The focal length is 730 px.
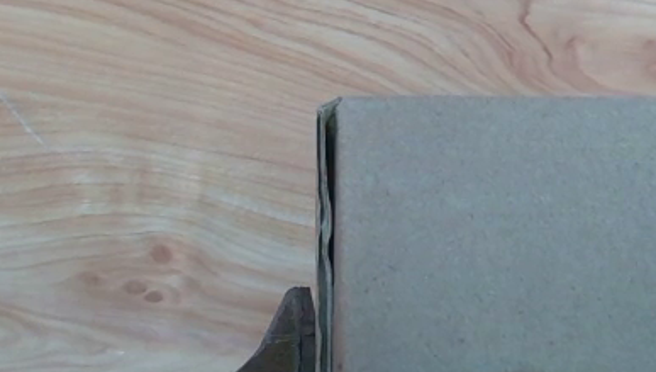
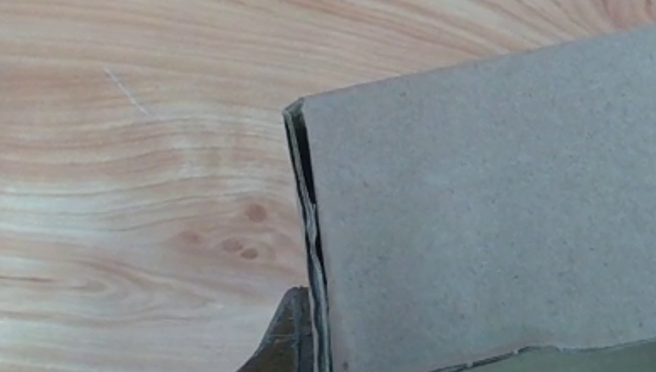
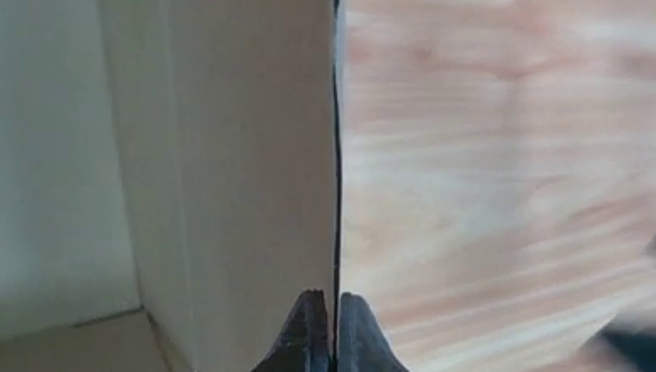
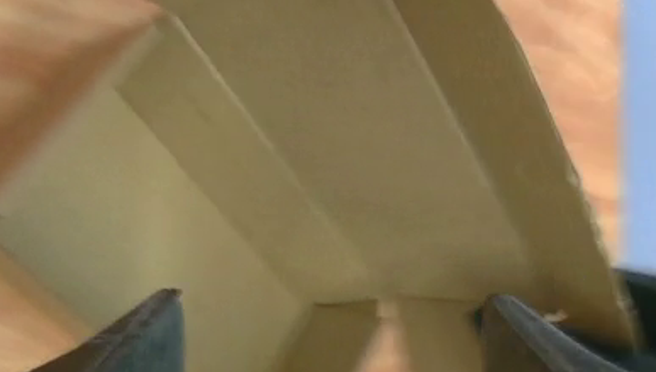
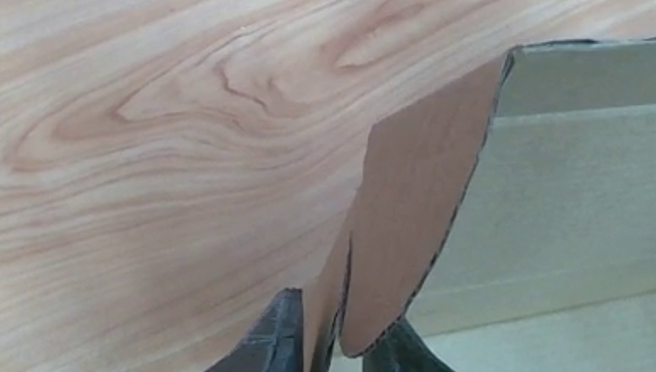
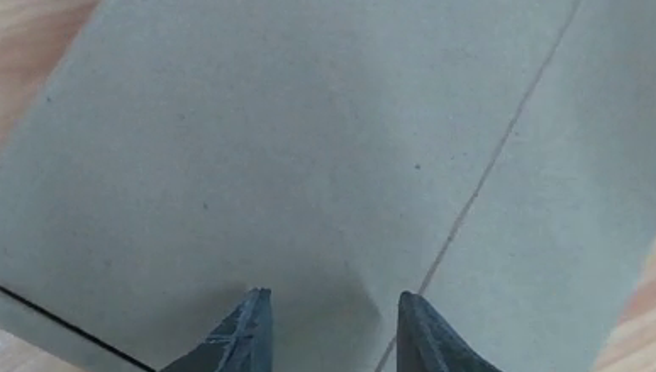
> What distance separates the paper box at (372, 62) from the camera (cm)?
Somewhere near 16.2 centimeters.
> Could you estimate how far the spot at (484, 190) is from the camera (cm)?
The spot at (484, 190) sits about 16.7 centimeters away.
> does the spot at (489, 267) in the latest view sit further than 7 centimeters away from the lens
Yes
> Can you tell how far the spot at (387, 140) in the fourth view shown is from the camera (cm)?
Roughly 25.6 centimeters from the viewpoint.
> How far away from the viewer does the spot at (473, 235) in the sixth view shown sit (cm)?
Depth: 16.5 centimeters.
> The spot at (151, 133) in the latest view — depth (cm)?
Approximately 14.7 centimeters.
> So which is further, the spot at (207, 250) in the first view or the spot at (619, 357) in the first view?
It would be the spot at (207, 250) in the first view.
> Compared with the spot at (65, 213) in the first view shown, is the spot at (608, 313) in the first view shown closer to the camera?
Yes
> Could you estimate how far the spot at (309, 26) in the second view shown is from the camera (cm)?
Approximately 21.7 centimeters.
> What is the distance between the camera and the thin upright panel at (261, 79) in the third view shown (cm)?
Approximately 15.5 centimeters.
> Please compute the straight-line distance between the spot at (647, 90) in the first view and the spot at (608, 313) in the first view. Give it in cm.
Estimated: 14.7 centimeters.
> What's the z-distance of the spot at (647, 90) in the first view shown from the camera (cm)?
Depth: 22.1 centimeters.
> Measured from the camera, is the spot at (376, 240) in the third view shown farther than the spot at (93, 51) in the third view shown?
Yes
